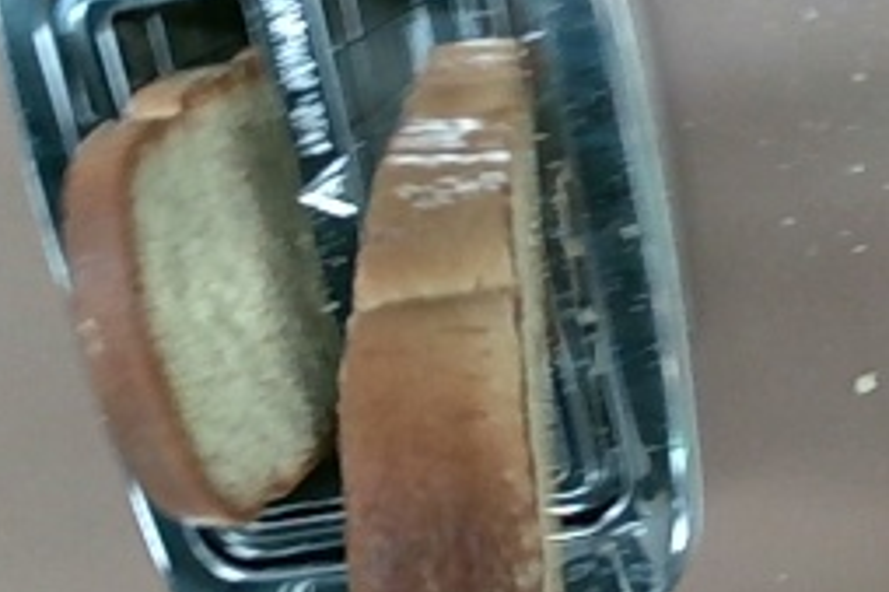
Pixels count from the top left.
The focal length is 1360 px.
Question: how long is the bread slice seen at (x=201, y=310) actually, not in the image
Report lengths in inches. Leave out the unit.
Answer: 4.2

